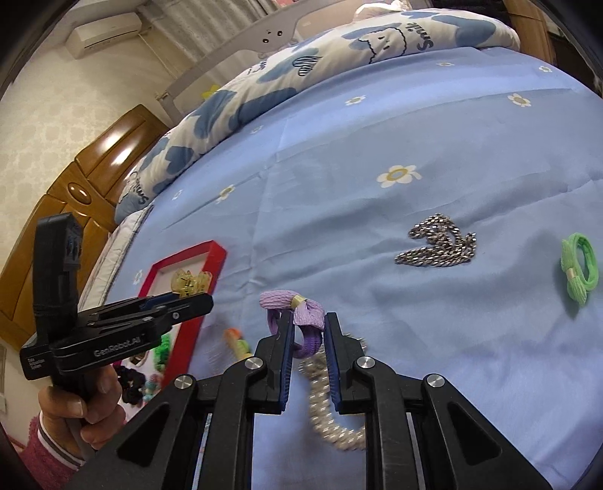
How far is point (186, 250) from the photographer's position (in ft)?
1.096

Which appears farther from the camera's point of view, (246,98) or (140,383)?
(246,98)

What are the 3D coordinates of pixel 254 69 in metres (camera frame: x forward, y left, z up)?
(0.688, 0.209, 0.763)

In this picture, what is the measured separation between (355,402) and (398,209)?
0.184 m

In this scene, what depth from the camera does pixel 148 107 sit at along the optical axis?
3.915ft

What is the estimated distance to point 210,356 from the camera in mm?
215

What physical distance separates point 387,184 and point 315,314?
0.174m

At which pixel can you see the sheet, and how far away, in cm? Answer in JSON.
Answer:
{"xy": [377, 151], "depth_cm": 27.0}

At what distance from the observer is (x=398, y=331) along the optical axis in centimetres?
14.6

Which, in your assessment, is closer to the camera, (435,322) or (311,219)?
(435,322)

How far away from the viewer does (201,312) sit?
179 mm

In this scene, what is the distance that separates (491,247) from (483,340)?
0.074 metres

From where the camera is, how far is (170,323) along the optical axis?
0.502 feet

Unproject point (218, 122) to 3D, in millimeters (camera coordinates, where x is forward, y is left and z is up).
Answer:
(693, 320, 495)

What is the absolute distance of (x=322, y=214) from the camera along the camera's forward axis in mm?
251

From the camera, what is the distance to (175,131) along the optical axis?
79.9 cm

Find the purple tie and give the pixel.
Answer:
[298, 313]

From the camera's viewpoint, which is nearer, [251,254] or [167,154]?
[251,254]

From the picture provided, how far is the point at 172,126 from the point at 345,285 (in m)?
1.943
